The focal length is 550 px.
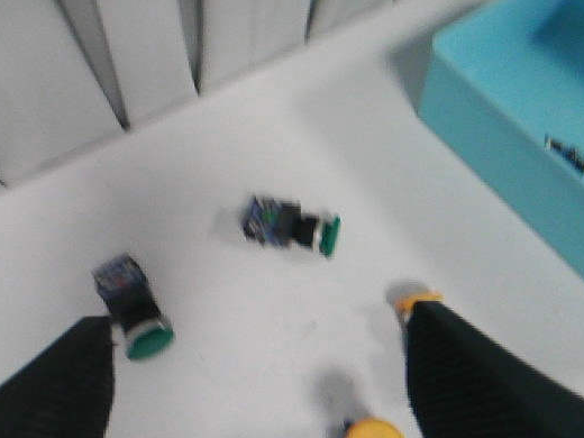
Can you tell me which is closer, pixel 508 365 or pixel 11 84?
pixel 508 365

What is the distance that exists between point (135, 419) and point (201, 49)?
0.297m

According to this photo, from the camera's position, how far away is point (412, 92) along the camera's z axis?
21.01 inches

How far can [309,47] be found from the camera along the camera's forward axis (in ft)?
1.808

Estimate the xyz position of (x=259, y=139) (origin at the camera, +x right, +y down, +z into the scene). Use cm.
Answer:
(-3.0, -7.4, 51.1)

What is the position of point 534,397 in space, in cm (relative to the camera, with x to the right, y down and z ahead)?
(3.3, 2.4, 7.7)

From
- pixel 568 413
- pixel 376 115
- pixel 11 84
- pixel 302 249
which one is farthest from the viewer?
pixel 376 115

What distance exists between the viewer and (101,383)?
99 mm

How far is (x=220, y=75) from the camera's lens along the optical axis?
0.505m

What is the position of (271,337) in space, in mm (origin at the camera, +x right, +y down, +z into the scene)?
(-17, 94, 446)

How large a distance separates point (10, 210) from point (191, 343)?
0.661ft

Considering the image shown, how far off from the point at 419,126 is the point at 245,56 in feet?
0.575

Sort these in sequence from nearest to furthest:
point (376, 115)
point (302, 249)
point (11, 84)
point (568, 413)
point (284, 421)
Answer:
point (568, 413) < point (11, 84) < point (284, 421) < point (302, 249) < point (376, 115)

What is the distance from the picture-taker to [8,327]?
17.18 inches

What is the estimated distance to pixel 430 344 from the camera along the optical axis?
0.340ft

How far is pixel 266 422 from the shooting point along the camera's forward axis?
420mm

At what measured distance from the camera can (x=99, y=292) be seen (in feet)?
1.403

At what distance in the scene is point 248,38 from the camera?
1.538ft

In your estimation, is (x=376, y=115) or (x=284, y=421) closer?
(x=284, y=421)

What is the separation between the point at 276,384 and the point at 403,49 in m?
0.345

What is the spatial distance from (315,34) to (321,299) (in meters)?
0.264

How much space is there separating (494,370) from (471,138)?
16.68 inches
